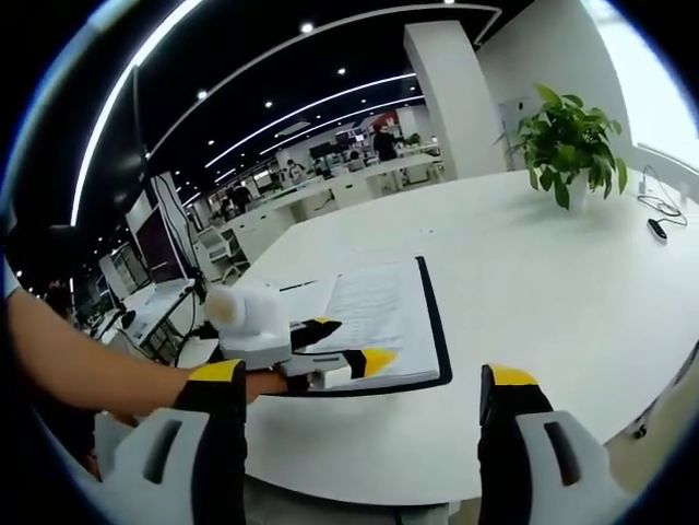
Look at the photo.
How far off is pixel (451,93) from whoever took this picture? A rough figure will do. Roughly 6 feet from the viewpoint.
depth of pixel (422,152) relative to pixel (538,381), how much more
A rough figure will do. It's 14 feet deeper.
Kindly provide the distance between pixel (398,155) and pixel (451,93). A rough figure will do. They're about 8 feet apart.
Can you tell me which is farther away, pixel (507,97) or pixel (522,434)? It's pixel (507,97).
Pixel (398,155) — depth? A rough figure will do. Somewhere near 14 feet.
